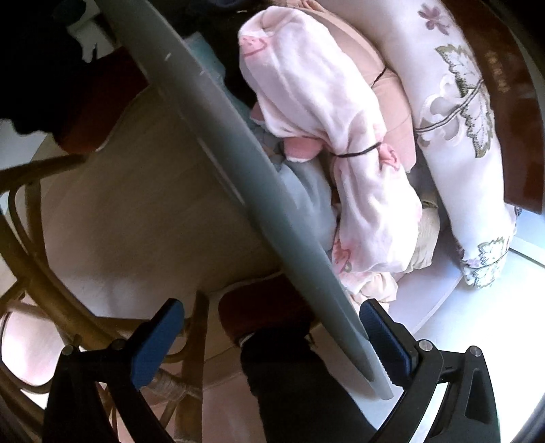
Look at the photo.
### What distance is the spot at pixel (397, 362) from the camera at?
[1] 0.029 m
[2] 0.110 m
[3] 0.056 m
[3]

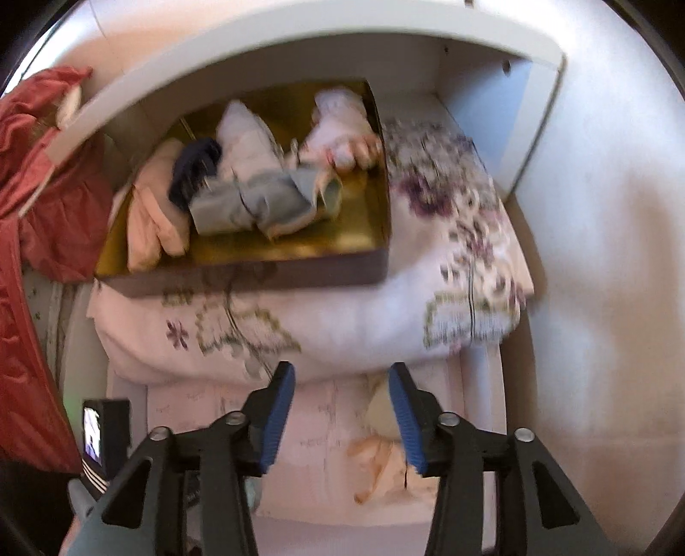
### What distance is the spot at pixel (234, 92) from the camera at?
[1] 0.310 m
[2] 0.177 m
[1]

